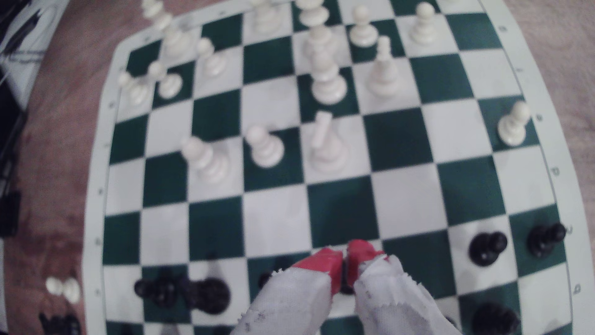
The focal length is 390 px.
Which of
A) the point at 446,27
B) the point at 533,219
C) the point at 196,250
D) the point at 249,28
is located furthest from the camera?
the point at 249,28

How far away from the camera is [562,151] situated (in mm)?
192

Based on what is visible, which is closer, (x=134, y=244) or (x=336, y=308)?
(x=336, y=308)

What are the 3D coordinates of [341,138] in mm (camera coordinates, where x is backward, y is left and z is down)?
(-223, -17, -22)

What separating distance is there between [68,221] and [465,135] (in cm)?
29.2

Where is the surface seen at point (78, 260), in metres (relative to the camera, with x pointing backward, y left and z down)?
(-0.228, 0.175, 0.064)

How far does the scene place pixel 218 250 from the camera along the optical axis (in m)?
0.211

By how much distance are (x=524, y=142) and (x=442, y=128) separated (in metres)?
0.055

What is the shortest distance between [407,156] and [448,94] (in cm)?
5.1

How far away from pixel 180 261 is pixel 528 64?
10.45 inches

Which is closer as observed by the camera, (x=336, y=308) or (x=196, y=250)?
(x=336, y=308)

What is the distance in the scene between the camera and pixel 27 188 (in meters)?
0.267

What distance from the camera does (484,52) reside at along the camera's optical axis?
22.7cm

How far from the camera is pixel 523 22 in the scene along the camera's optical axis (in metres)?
0.232

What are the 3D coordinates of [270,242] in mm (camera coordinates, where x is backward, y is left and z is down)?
(-208, 23, 37)

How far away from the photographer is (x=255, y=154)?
22.0cm

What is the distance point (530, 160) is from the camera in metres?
0.196

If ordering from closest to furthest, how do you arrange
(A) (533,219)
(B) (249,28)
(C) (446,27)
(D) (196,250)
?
(A) (533,219) < (D) (196,250) < (C) (446,27) < (B) (249,28)

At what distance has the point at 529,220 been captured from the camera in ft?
0.603

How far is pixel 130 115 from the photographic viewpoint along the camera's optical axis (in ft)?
0.861

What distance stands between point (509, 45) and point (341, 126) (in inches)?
5.53

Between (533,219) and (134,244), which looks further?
(134,244)

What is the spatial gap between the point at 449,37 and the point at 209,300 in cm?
22.7
